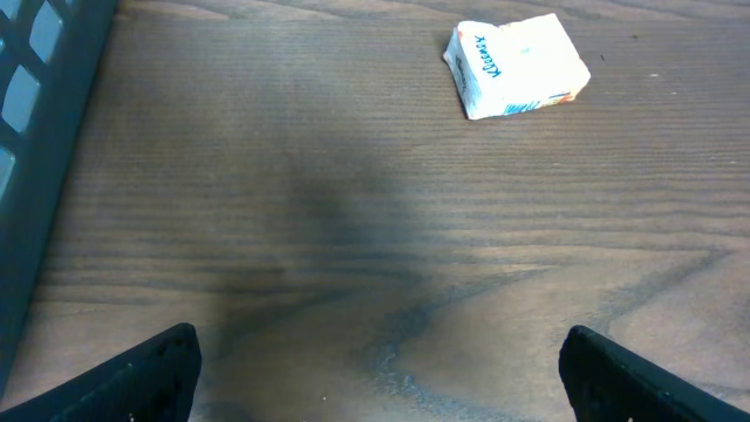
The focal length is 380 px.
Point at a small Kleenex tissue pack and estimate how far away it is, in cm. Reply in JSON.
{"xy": [516, 63], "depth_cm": 21.3}
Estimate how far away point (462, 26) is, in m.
0.22
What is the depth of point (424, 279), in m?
0.19
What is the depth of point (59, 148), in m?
0.17
